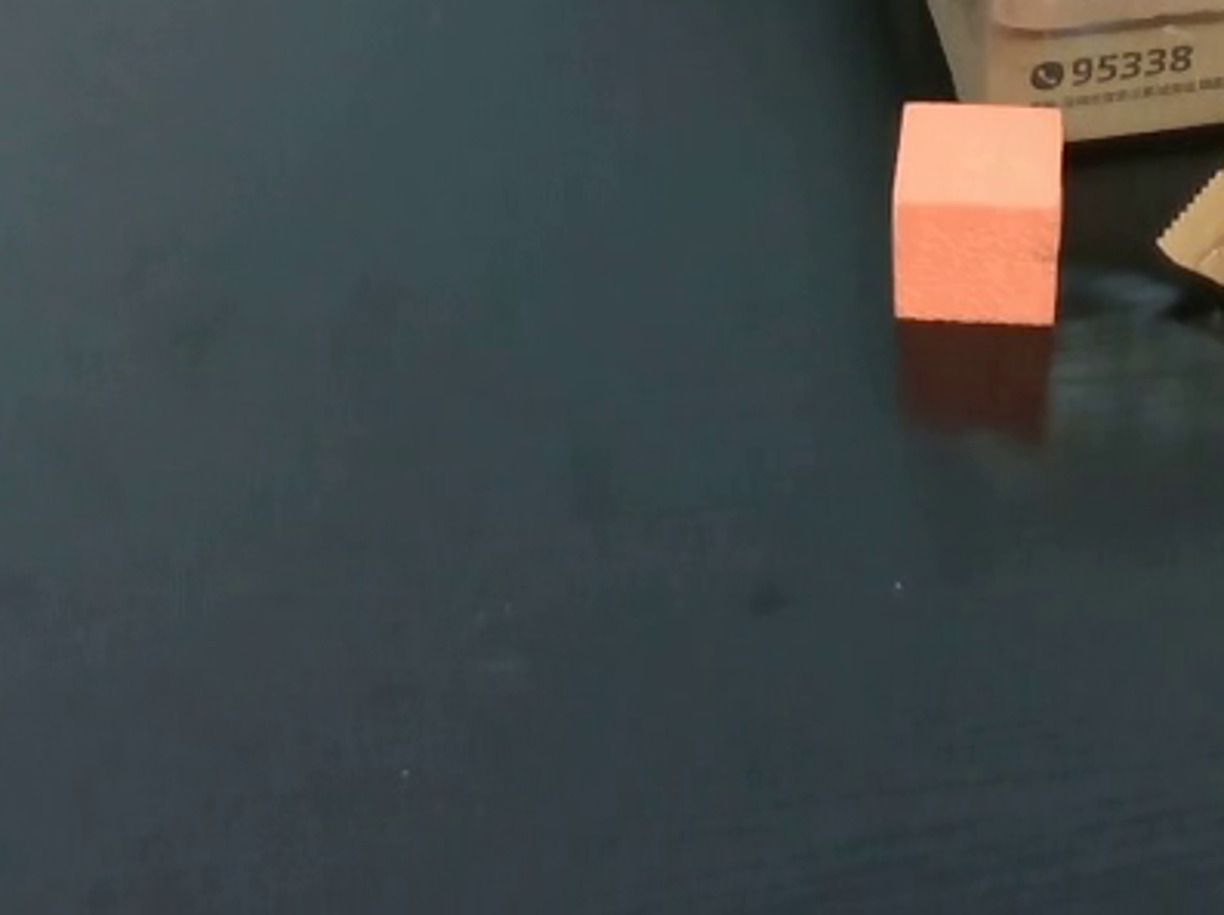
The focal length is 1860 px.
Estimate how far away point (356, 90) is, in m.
0.487
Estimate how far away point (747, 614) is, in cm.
35.6
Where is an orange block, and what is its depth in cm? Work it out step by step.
Position in the image: (981, 189)
Opposite edges: (978, 106), (978, 321)
Apparent span = 321 - 106 = 215 px
Physical span ≈ 4.8 cm
Distance from the camera = focal length · physical span / apparent span = 1860 · 4.8 / 215 = 41.5 cm
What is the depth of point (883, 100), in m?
0.472
